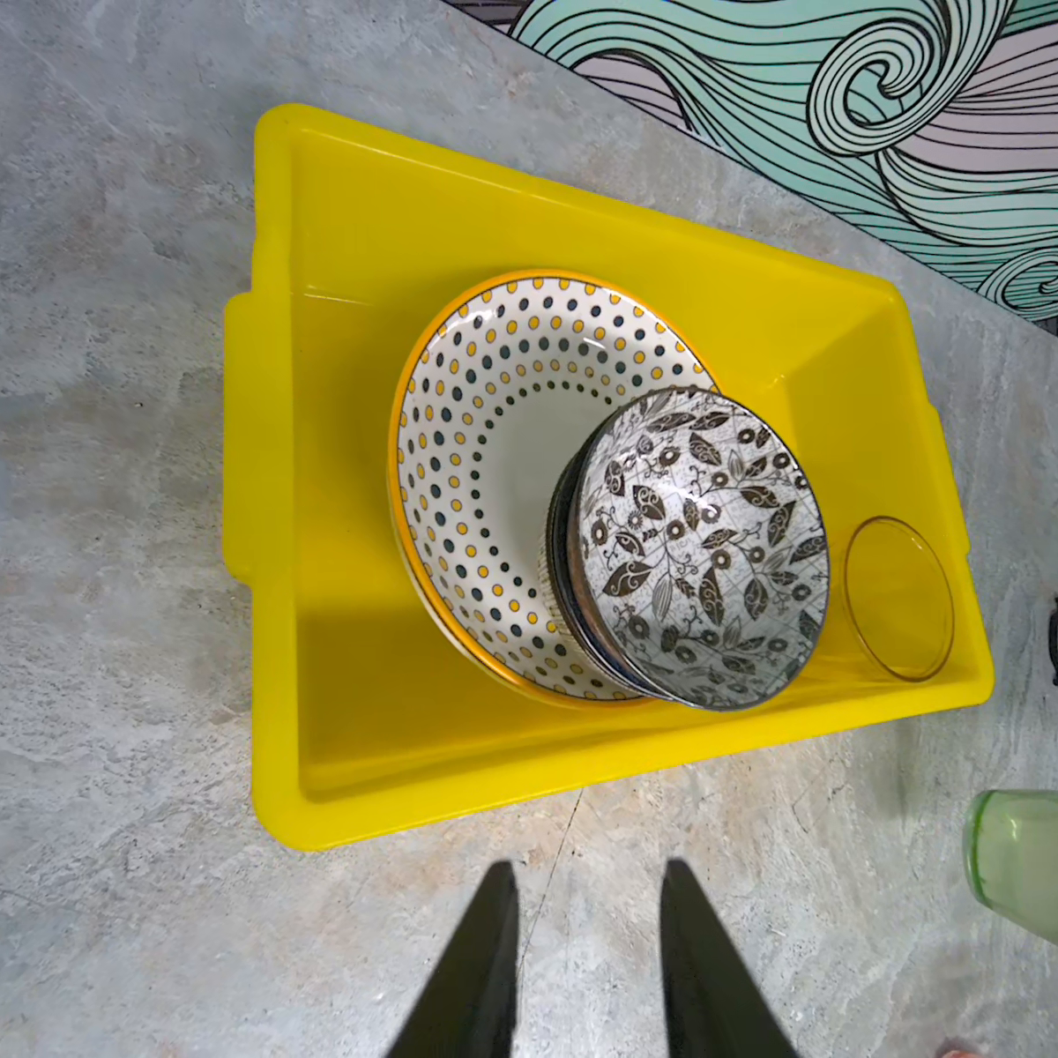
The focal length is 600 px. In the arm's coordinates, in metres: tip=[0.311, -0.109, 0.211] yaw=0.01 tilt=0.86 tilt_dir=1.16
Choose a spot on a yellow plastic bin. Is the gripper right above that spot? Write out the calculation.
Yellow plastic bin: at (402, 711)
Spot straight below the gripper: (432, 816)
Gap right in the picture: about 0.003 m
Gap up in the picture: about 0.033 m
Picture right, in the arm's axes = (cos(yaw), sin(yaw)) = (cos(0.01), sin(0.01)) = (1.000, 0.010)
Picture up, in the arm's axes = (-sin(yaw), cos(yaw)) = (-0.010, 1.000)
Move = gap right * picture right + gap up * picture up = 0.003 * (1.000, 0.010) + 0.033 * (-0.010, 1.000) = (0.003, 0.033) m
Goal = tip + move = (0.311, -0.109) + (0.003, 0.033) = (0.314, -0.076) m
Length of the move = sqrt(0.003^2 + 0.033^2) = 0.033 m
Lined up (within 0.02 m)? 0.033 >= 0.02, so no
